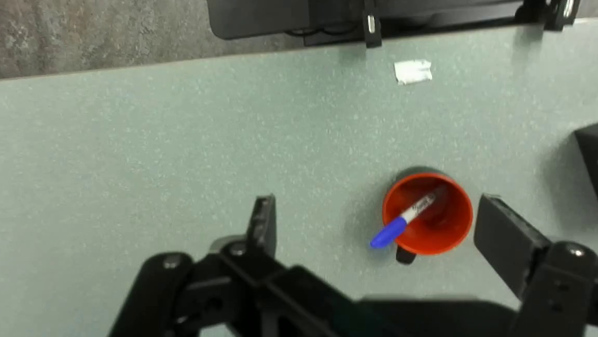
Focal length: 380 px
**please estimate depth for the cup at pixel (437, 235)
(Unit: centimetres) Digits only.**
42.4

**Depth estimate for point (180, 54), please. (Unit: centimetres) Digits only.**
135.1

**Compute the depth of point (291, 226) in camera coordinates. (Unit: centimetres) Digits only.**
52.4

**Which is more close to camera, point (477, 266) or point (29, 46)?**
point (477, 266)

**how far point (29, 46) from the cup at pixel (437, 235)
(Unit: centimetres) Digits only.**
169.6

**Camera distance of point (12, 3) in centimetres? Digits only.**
146.2

